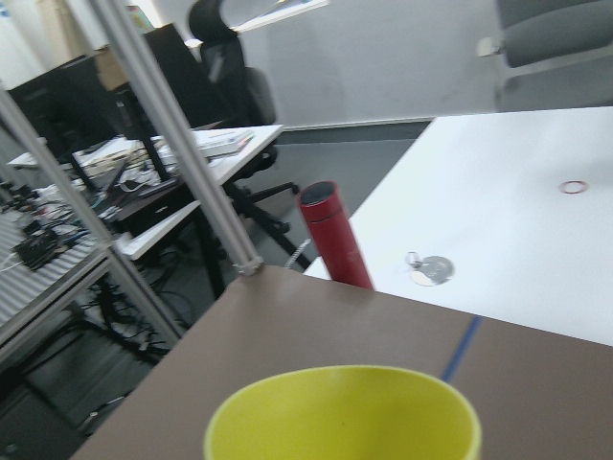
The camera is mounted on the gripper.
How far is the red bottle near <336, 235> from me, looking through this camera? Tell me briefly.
Its depth is about 61.7 cm.
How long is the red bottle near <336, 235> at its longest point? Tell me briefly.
I'd guess 15.9 cm.
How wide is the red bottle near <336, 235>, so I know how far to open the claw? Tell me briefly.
5.7 cm or so.
